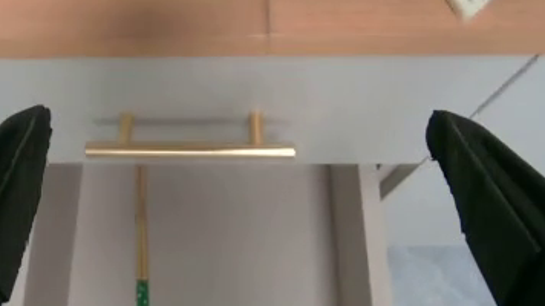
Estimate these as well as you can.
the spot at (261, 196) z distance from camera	0.643 m
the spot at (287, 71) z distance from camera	0.321 m
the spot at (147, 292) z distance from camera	0.582 m
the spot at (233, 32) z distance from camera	0.260 m
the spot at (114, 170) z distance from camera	0.628 m
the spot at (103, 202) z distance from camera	0.610 m
